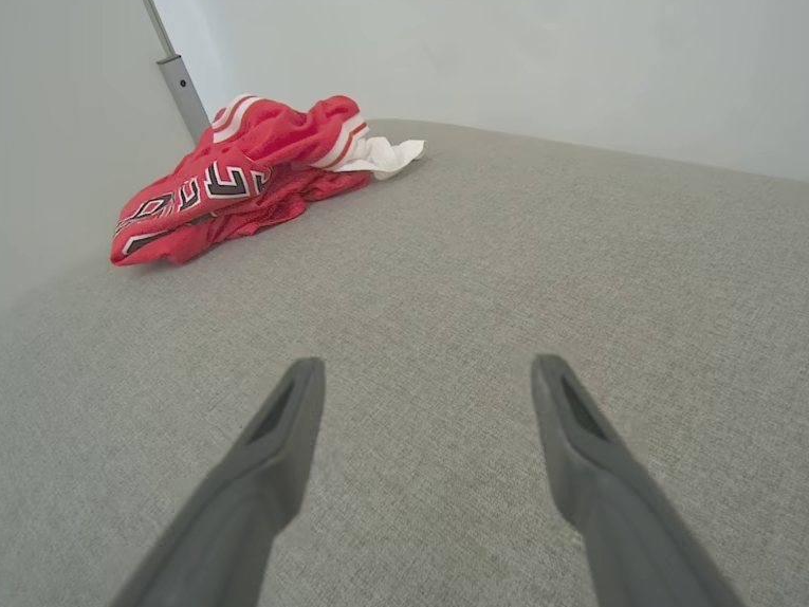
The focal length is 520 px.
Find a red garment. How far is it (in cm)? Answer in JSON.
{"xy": [250, 177], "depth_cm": 34.8}
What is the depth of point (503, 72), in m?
0.609
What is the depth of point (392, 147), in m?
0.412
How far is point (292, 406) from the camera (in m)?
0.093
